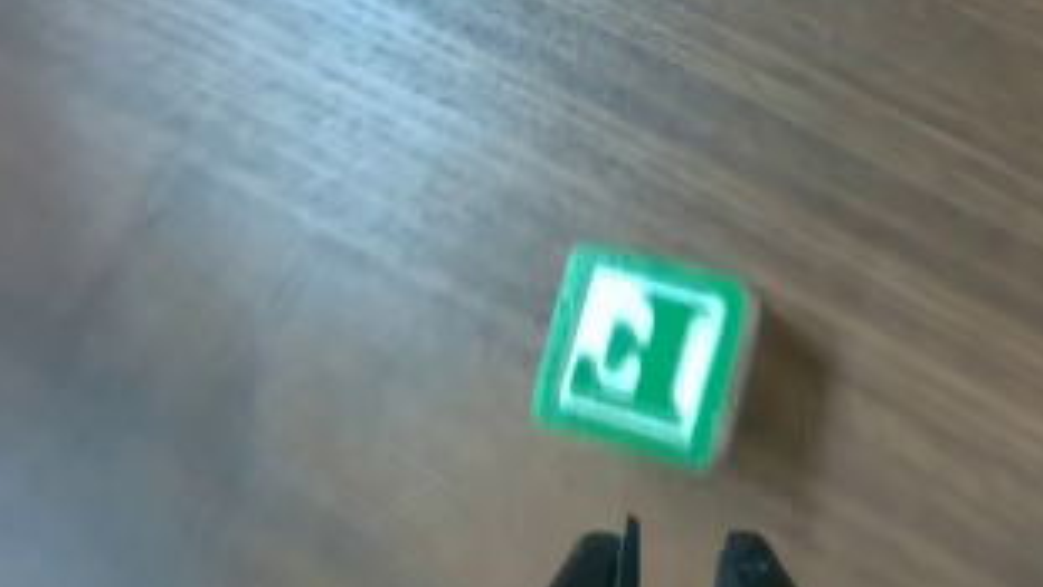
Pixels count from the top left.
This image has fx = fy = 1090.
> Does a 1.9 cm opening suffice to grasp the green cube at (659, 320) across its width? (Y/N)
N
